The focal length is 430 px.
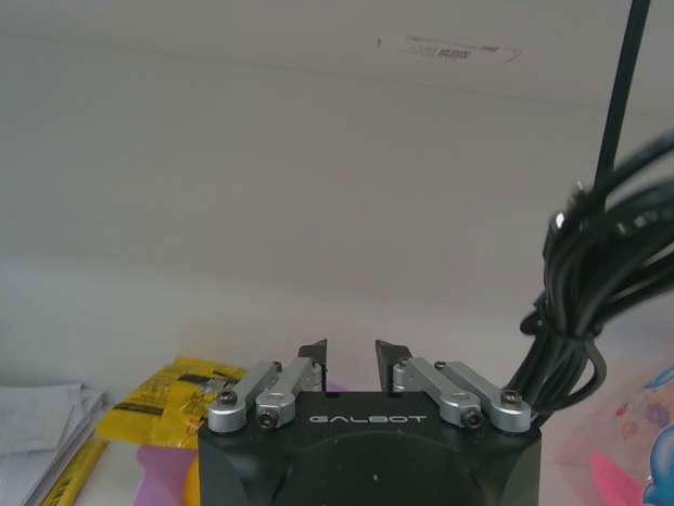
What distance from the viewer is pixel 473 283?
407mm

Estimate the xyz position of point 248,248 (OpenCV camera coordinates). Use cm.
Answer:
(-8.6, -0.5, 40.8)

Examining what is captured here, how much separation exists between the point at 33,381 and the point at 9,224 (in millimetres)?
163

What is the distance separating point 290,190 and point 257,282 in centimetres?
9.6

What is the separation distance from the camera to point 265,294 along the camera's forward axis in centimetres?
41.7

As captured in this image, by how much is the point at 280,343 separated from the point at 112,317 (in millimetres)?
171

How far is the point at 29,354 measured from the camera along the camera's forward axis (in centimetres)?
42.7

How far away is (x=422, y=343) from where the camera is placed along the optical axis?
0.42 meters

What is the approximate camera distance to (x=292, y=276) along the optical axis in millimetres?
413

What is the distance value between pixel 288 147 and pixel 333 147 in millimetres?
42

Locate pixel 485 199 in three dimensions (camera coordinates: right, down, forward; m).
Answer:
(0.136, -0.049, 0.390)

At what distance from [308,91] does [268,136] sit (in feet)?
0.17

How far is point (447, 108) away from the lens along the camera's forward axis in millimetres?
382

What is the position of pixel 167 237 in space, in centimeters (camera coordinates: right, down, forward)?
(-16.3, -1.5, 40.6)

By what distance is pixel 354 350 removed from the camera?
41.7cm

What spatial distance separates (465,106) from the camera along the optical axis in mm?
382

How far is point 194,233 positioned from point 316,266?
0.395 feet

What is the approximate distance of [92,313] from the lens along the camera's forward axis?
0.42 metres
